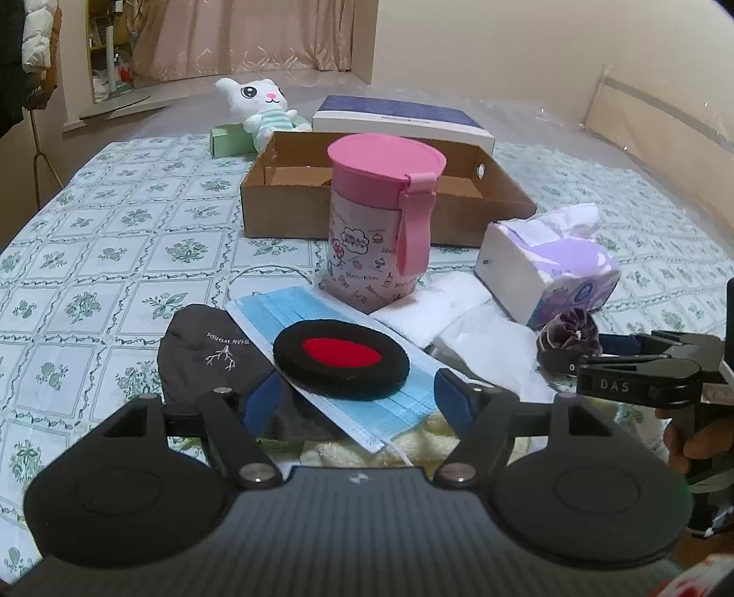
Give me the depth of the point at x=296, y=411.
7.4in
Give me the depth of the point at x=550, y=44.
45.0in
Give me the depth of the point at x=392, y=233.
9.6in
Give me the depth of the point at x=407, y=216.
9.1in
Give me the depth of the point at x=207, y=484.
2.0in
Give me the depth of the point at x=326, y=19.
59.9in
